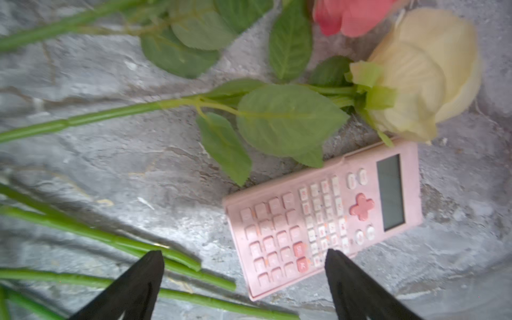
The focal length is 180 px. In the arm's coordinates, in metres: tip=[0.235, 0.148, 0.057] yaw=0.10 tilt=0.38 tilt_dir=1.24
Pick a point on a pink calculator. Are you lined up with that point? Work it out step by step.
Pink calculator: at (324, 227)
Spot straight below the gripper: (238, 225)
Gap right in the picture ≈ 0.072 m
Gap up in the picture ≈ -0.008 m
Picture right, in the arm's axes = (cos(yaw), sin(yaw)) = (cos(0.10), sin(0.10)) = (0.995, 0.100)
Picture up, in the arm's axes = (-sin(yaw), cos(yaw)) = (-0.100, 0.995)
Move = gap right · picture right + gap up · picture up = 0.072 · (0.995, 0.100) + (-0.008) · (-0.100, 0.995) = (0.072, -0.001) m
Target = tip + move = (0.235, 0.148) + (0.072, -0.001) = (0.307, 0.147) m
Distance to move = √(0.072² + (-0.001)²) = 0.072 m
Lined up (within 0.02 m)? 0.072 ≥ 0.02, so no
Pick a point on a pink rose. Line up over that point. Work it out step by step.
Pink rose: at (351, 17)
Spot straight below the gripper: (238, 225)
Gap right in the picture ≈ 0.068 m
Gap up in the picture ≈ 0.130 m
Picture right, in the arm's axes = (cos(yaw), sin(yaw)) = (cos(0.10), sin(0.10)) = (0.995, 0.100)
Picture up, in the arm's axes = (-sin(yaw), cos(yaw)) = (-0.100, 0.995)
Move = gap right · picture right + gap up · picture up = 0.068 · (0.995, 0.100) + 0.130 · (-0.100, 0.995) = (0.055, 0.136) m
Target = tip + move = (0.235, 0.148) + (0.055, 0.136) = (0.290, 0.284) m
Distance to move = √(0.055² + 0.136²) = 0.147 m
Lined up before the move (within 0.02 m)? 0.147 ≥ 0.02, so no
